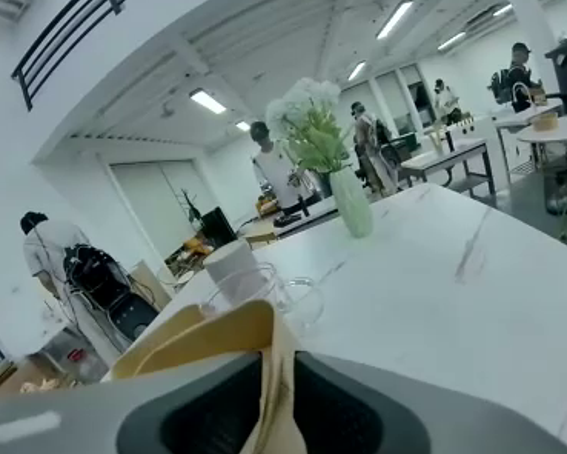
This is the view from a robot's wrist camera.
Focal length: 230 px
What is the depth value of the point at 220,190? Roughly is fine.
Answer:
about 225 inches
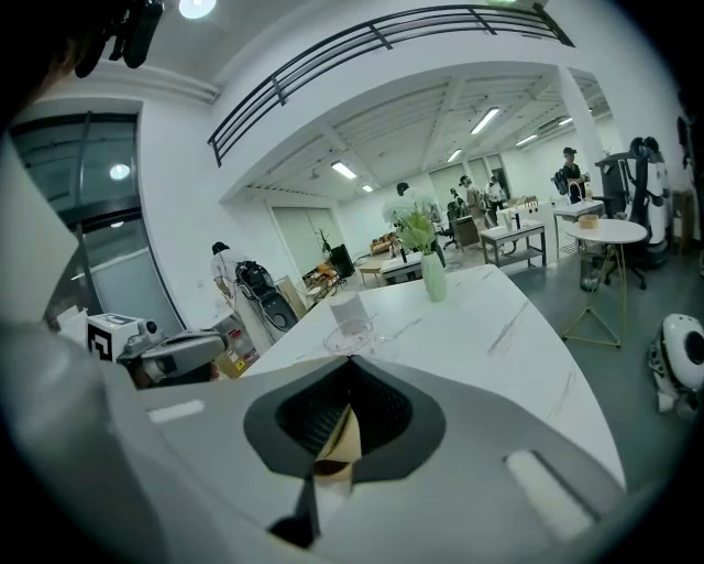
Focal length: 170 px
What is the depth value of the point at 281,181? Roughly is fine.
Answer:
about 123 inches
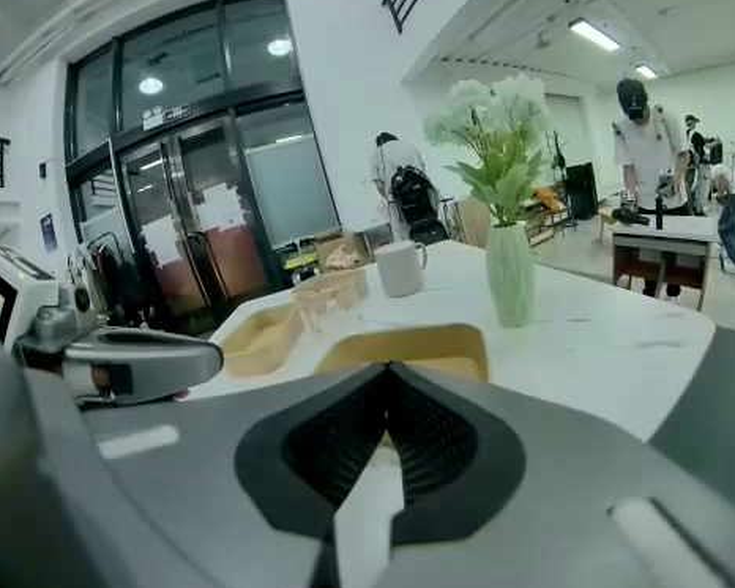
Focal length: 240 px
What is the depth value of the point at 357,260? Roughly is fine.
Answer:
about 82 inches
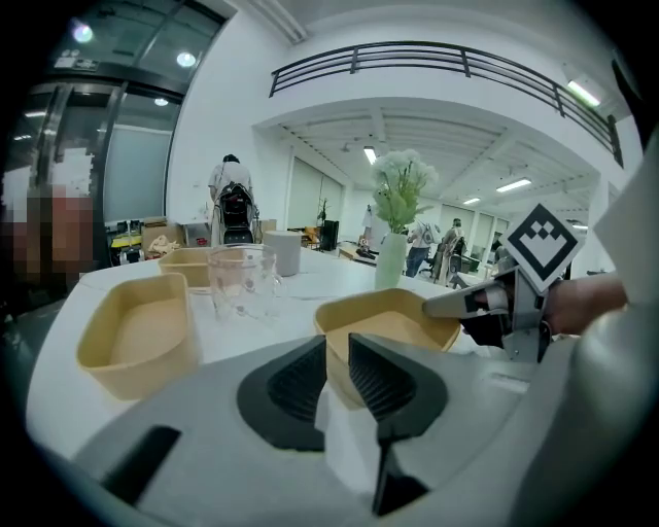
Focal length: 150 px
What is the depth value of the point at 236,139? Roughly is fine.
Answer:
about 74 inches
